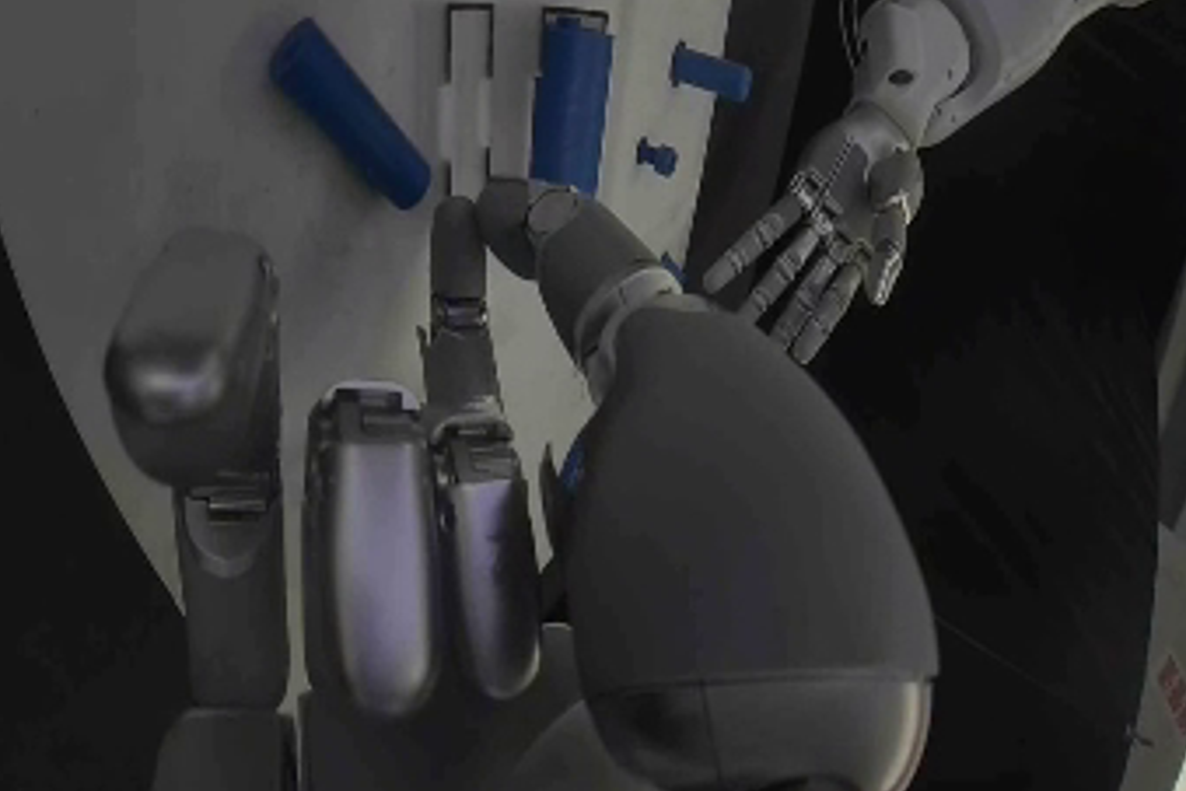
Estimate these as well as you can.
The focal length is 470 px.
Locate a cylinder and estimate the distance from the camera (centimetres). If something is missing from the image, reply "unknown".
=> (351, 110), 10.6 centimetres
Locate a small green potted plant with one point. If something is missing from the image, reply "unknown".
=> unknown
